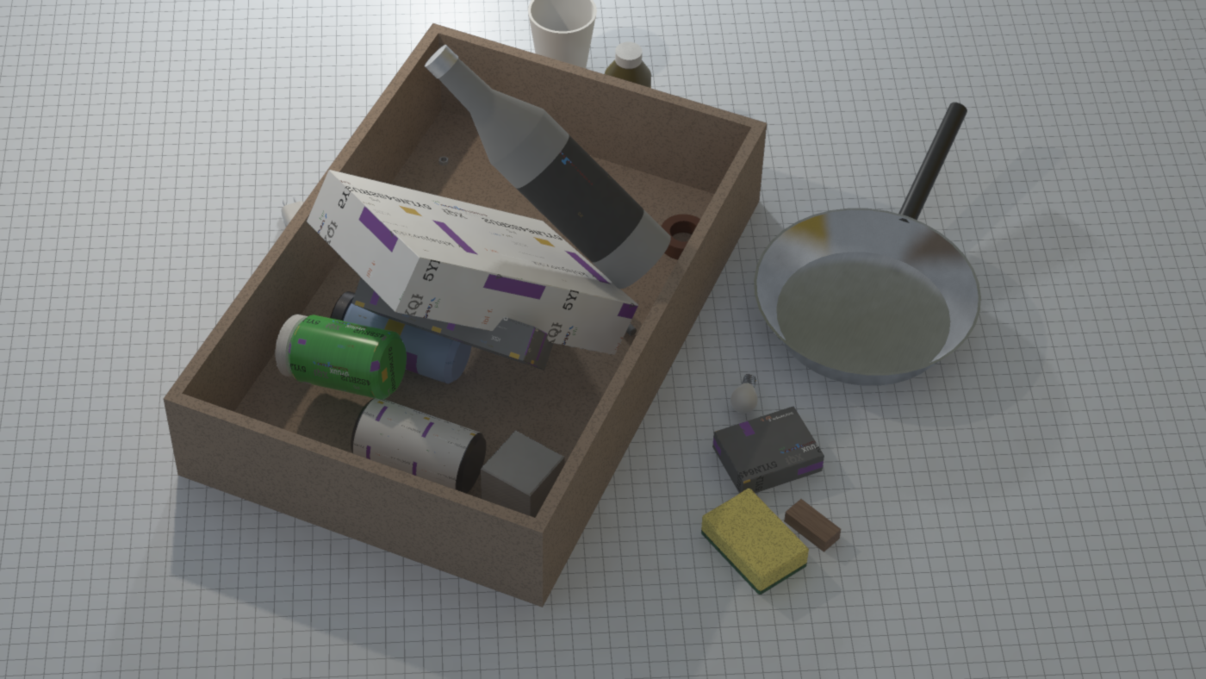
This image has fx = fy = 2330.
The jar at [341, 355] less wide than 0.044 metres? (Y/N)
N
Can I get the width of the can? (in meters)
0.06
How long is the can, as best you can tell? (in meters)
0.13
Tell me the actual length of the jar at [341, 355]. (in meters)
0.13
